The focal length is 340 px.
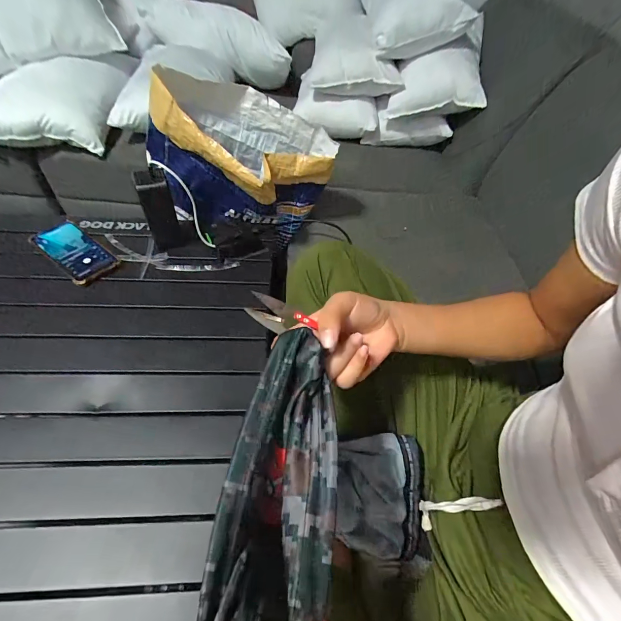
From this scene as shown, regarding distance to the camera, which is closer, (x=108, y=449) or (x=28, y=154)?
(x=108, y=449)

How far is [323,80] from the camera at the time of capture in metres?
0.971

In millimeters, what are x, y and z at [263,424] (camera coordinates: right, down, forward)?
(-34, 81, 241)

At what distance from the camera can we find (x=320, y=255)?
17.52 inches

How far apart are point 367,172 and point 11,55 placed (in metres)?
1.003

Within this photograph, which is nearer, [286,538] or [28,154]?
[286,538]

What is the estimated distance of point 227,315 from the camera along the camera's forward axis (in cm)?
54.4

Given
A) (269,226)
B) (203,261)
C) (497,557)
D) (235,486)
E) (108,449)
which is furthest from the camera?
(269,226)

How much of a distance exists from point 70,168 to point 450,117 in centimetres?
105.0

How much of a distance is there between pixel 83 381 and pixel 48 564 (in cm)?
20.2

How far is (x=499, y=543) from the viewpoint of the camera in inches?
11.98

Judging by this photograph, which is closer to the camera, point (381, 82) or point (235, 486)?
point (235, 486)

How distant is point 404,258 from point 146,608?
2.921 feet

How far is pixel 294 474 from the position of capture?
22.0 cm

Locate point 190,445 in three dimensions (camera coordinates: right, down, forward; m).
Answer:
(-0.146, 0.164, 0.410)

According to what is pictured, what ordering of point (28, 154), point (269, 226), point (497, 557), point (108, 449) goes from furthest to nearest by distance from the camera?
point (28, 154)
point (269, 226)
point (108, 449)
point (497, 557)

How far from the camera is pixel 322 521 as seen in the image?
0.656 feet

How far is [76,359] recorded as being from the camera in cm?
46.6

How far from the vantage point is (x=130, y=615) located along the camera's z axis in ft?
1.025

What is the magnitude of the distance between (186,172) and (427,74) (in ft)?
2.437

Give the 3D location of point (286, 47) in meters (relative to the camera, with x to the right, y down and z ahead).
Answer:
(-0.077, -0.839, 1.074)

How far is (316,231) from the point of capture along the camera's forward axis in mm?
740

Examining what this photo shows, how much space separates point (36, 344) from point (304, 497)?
467mm
